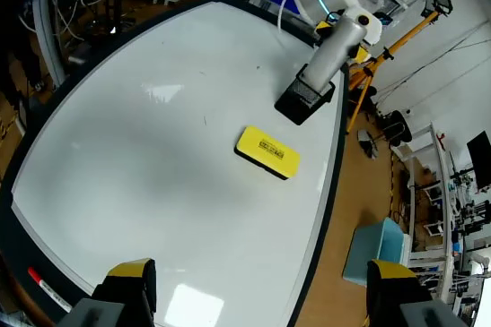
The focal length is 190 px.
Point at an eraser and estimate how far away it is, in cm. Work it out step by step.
Position in the image: (267, 152)
Opposite edges: (239, 136), (297, 168)
Size in pixels = √((297 - 239)² + (168 - 136)²) = 66 px
True size ≈ 11.2 cm
Distance = focal length × true size / size in pixels = 190 × 11.2 / 66 = 32.2 cm
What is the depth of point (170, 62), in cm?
31.3
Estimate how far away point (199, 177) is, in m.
0.277
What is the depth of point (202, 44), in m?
0.360
